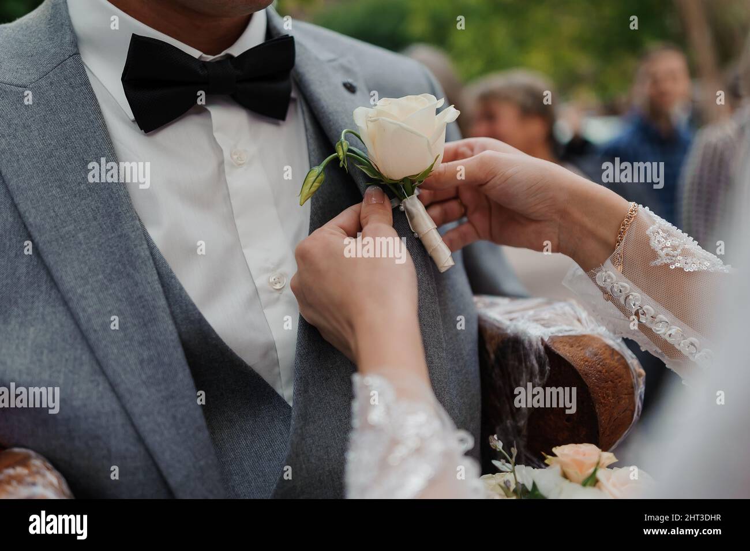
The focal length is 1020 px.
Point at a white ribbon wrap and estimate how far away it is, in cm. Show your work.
Location: (427, 232)
Edges: (407, 197), (447, 267)
Apparent size = sqrt((447 - 407)^2 + (267 - 197)^2) = 81 px
Actual size: about 5.4 cm
Distance from the camera = focal length * actual size / apparent size = 1020 * 5.4 / 81 = 68.0 cm
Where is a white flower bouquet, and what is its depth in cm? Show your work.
Location: (565, 475)
Edges: (482, 477), (652, 480)
Apparent size = sqrt((652 - 482)^2 + (480 - 477)^2) = 170 px
Actual size: about 10.6 cm
Distance from the camera = focal length * actual size / apparent size = 1020 * 10.6 / 170 = 63.6 cm
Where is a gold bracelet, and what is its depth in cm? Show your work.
Location: (622, 233)
Edges: (615, 267), (633, 202)
Apparent size = sqrt((633 - 615)^2 + (267 - 202)^2) = 67 px
Actual size: about 4.8 cm
Distance from the camera = focal length * actual size / apparent size = 1020 * 4.8 / 67 = 73.1 cm
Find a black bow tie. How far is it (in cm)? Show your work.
Location: (189, 77)
Edges: (123, 84), (289, 77)
Apparent size = sqrt((289 - 123)^2 + (84 - 77)^2) = 166 px
Actual size: about 11.3 cm
Distance from the camera = focal length * actual size / apparent size = 1020 * 11.3 / 166 = 69.4 cm
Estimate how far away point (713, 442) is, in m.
0.49
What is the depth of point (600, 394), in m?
0.69
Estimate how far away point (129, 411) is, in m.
0.61
